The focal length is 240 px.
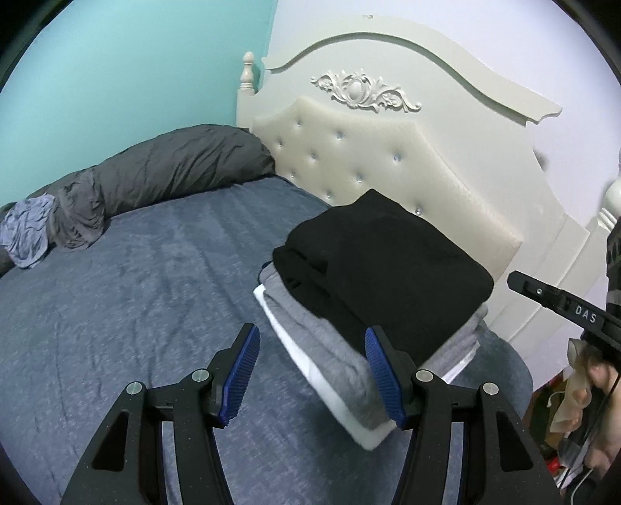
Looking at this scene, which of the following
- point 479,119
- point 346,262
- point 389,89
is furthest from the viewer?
point 389,89

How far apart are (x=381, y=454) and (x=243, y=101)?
1333 mm

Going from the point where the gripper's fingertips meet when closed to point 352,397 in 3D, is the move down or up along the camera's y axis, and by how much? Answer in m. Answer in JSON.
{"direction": "down", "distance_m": 0.098}

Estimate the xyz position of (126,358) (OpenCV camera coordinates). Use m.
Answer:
(-0.338, 0.174, 0.315)

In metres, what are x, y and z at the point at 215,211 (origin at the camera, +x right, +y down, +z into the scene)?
(-0.298, -0.162, 0.695)

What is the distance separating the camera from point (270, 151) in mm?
877

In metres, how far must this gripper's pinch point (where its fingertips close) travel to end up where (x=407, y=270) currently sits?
0.134

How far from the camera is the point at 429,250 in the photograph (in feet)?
0.820

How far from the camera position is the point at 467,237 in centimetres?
43.6

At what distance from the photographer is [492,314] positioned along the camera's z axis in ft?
1.452

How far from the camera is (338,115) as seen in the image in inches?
22.83

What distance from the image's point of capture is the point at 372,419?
197 mm

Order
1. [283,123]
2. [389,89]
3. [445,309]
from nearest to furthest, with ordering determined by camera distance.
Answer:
[445,309] < [389,89] < [283,123]

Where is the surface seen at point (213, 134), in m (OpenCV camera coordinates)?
(-0.366, -0.488, 0.751)

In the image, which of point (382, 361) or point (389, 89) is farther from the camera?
point (389, 89)

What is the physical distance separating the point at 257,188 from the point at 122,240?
0.495 metres

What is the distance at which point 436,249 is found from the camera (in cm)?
25.3

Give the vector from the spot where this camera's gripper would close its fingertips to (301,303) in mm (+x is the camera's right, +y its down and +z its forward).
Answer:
(-10, 14, 157)

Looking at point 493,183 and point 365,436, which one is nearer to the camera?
point 365,436

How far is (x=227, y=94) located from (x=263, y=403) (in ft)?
4.083

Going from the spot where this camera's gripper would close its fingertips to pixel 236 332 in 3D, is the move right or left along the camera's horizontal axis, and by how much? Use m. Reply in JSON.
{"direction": "left", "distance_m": 0.136}

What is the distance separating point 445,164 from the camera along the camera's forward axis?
16.62 inches

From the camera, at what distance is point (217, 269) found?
20.67 inches

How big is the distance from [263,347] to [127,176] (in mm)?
713

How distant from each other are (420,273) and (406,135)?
40.6 centimetres

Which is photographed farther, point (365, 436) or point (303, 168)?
point (303, 168)

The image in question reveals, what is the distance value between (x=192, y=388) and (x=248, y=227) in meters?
0.618
